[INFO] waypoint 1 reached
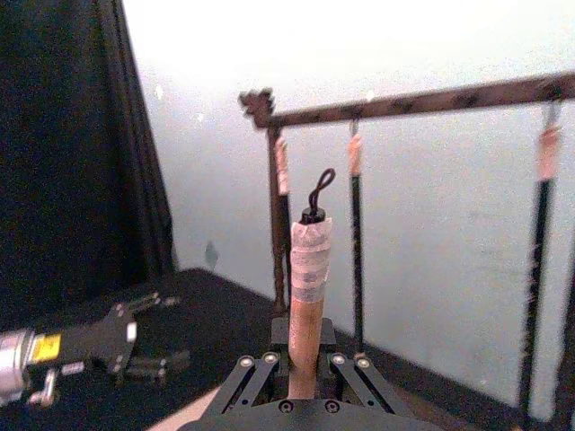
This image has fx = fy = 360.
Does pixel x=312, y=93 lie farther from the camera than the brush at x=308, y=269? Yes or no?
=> Yes.
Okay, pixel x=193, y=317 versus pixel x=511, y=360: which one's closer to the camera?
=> Pixel x=511, y=360.
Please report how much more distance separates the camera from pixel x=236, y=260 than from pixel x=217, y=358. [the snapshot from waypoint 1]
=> Approx. 25.3 centimeters.
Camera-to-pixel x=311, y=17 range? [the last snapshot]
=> Approx. 49.0 centimeters.
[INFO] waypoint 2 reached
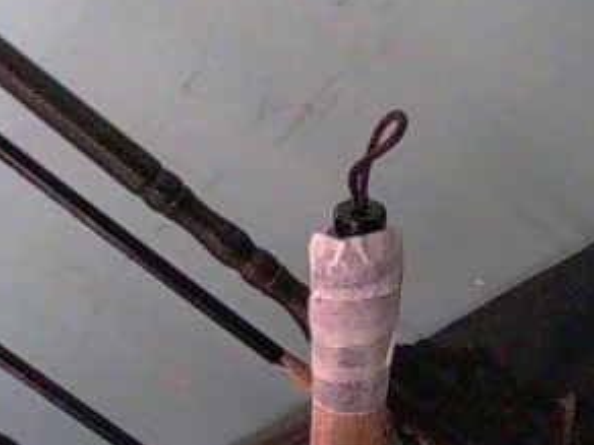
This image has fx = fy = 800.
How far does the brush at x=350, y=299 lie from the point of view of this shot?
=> Approx. 12.2 centimeters.
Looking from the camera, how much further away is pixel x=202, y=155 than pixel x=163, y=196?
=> Approx. 23.5 centimeters.
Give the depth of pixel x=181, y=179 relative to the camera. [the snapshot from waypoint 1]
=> Approx. 88.1 centimeters.
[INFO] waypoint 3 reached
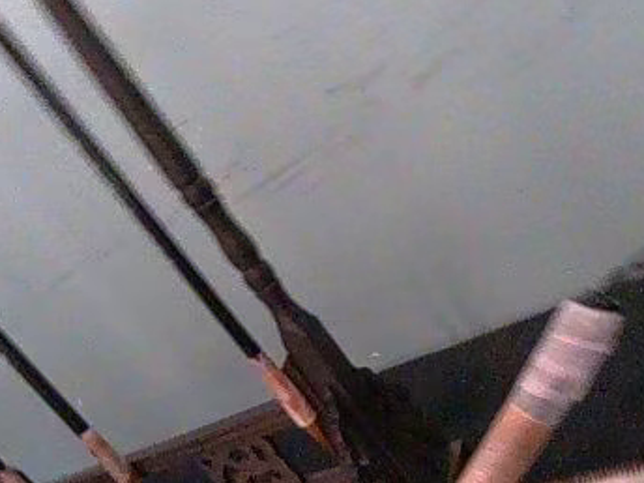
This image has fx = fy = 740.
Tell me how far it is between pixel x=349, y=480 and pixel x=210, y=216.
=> Approx. 11.9 centimeters.
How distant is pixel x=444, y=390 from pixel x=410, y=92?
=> Approx. 18.2 centimeters.
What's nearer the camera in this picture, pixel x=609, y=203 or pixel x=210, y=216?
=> Pixel x=210, y=216.
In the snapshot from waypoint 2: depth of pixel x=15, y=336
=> Approx. 71.4 centimeters.
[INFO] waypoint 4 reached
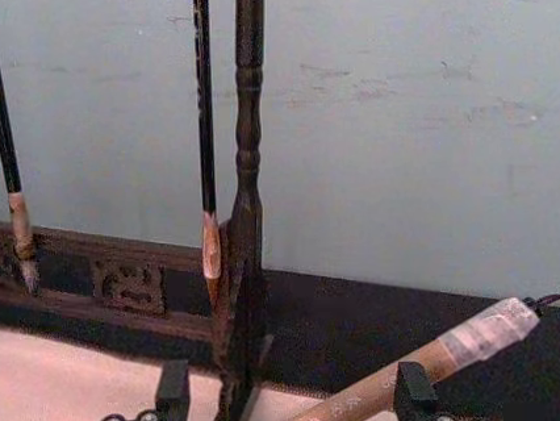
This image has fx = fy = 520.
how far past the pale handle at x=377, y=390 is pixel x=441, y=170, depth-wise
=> Approx. 21.6 centimeters.
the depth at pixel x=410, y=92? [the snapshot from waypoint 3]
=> Approx. 41.9 centimeters.
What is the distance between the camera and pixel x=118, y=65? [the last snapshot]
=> Approx. 44.9 centimeters.
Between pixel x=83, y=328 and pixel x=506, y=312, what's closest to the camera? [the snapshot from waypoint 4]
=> Pixel x=506, y=312.
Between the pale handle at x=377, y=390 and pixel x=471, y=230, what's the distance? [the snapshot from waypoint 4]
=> Approx. 26.3 centimeters.
